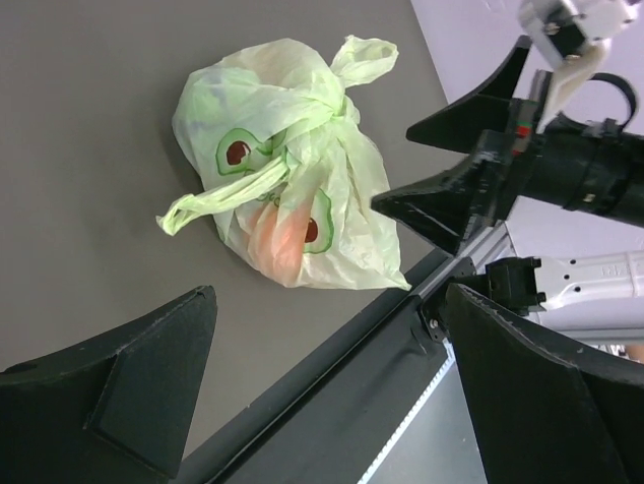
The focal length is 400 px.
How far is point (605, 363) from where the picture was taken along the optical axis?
0.07 m

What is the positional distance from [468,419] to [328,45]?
2.005ft

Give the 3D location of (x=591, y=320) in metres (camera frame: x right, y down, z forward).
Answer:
(0.556, 0.162, 0.802)

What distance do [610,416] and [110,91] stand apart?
1.288 feet

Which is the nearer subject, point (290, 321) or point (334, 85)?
point (334, 85)

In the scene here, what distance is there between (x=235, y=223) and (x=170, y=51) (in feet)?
0.60

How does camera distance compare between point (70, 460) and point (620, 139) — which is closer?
point (70, 460)

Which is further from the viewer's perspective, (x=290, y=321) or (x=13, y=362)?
(x=290, y=321)

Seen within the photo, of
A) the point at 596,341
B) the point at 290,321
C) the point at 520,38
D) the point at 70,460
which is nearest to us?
the point at 70,460

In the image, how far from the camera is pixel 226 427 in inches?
14.31

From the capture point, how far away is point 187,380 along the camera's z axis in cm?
12.2

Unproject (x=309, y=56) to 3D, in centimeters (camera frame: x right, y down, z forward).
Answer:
(-1.1, -15.9, 33.9)

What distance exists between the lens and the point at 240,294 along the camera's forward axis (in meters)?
0.39

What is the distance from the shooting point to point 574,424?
0.07 m

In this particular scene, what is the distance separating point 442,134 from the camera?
0.35 m

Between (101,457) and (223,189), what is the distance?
0.24m

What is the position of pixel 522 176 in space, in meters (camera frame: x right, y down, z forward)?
(0.128, -0.042, 0.251)

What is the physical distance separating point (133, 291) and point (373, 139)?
402mm

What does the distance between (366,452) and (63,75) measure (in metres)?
0.48

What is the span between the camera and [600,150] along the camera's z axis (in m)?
0.25

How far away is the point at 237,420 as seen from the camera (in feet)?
1.22

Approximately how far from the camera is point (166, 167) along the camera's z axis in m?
0.36

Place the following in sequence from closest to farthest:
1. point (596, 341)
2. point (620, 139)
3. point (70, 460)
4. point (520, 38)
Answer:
point (70, 460) < point (620, 139) < point (520, 38) < point (596, 341)
